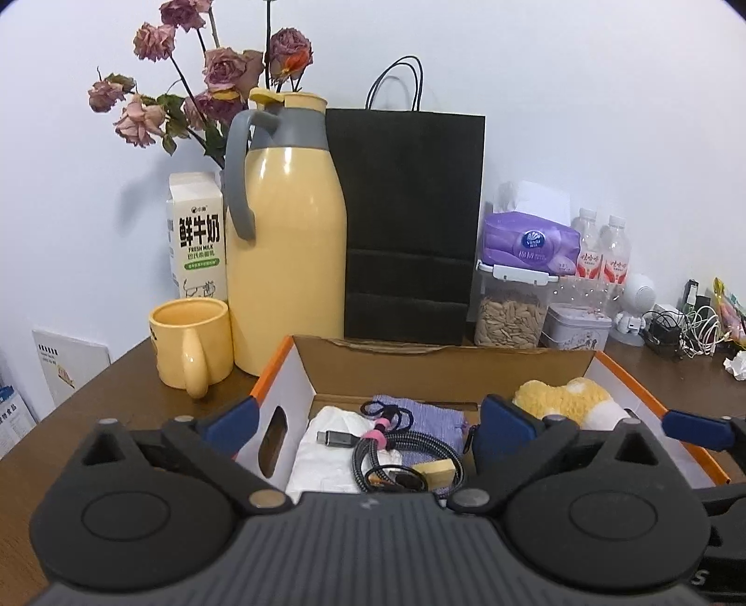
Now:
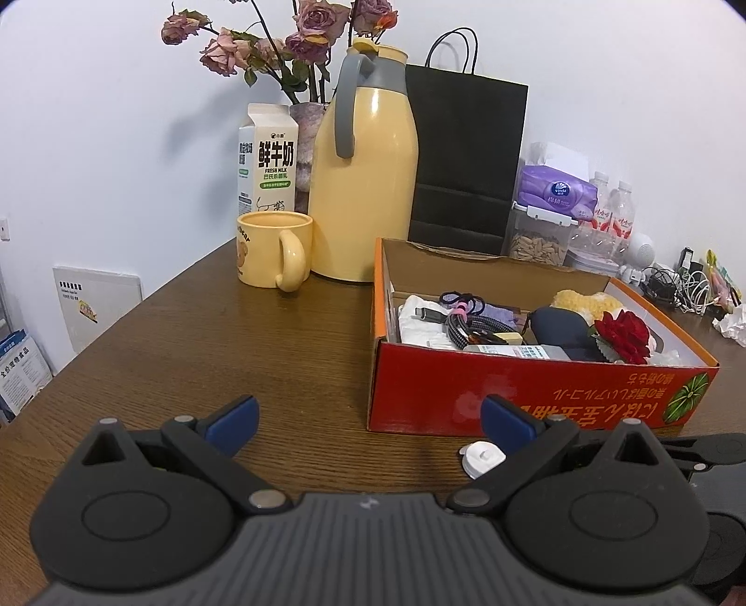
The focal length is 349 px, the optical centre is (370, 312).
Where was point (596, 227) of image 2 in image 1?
[583, 275]
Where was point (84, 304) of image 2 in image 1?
[61, 369]
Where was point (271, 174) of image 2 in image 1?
[195, 253]
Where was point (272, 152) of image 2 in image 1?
[194, 228]
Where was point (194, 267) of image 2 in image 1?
[124, 358]
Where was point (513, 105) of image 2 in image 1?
[467, 142]
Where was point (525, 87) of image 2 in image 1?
[481, 118]
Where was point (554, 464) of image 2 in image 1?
on the gripper
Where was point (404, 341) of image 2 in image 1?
[290, 483]
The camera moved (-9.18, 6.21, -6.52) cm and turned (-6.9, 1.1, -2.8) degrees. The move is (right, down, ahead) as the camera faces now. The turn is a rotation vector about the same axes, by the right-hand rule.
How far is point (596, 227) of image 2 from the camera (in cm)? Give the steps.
In image 1: (583, 275)
Lens distortion: too large to triangulate
Depth by eye ≈ 57.3 cm
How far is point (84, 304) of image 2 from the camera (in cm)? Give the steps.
In image 1: (61, 369)
Lens distortion: too large to triangulate
Depth by eye ≈ 80.3 cm
